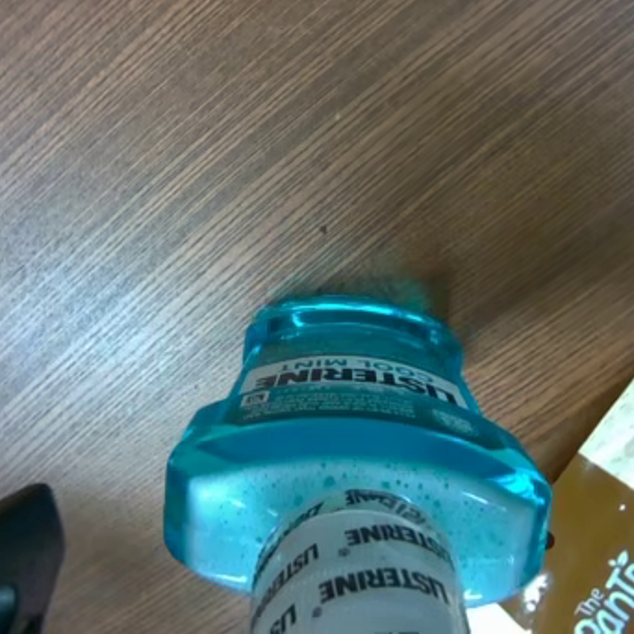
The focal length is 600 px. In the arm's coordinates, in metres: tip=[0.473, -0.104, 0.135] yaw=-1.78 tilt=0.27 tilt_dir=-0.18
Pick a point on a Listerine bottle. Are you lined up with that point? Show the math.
Listerine bottle: pixel (356, 464)
Where the gripper would land: (354, 514)
Gap right in the picture ~ -0.001 m
Gap up in the picture ~ 0.003 m
Picture right, in the arm's axes = (cos(yaw), sin(yaw)) = (cos(-1.78), sin(-1.78)) = (-0.208, -0.978)
Picture up, in the arm's axes = (-sin(yaw), cos(yaw)) = (0.978, -0.208)
Move = gap right * picture right + gap up * picture up = -0.001 * (-0.208, -0.978) + 0.003 * (0.978, -0.208) = (0.003, 0.000) m
Target = tip + move = (0.473, -0.104) + (0.003, 0.000) = (0.476, -0.104) m
Length of the move = sqrt(0.003**2 + 0.000**2) = 0.003 m
Lined up (within 0.02 m)? 0.003 < 0.02, so yes
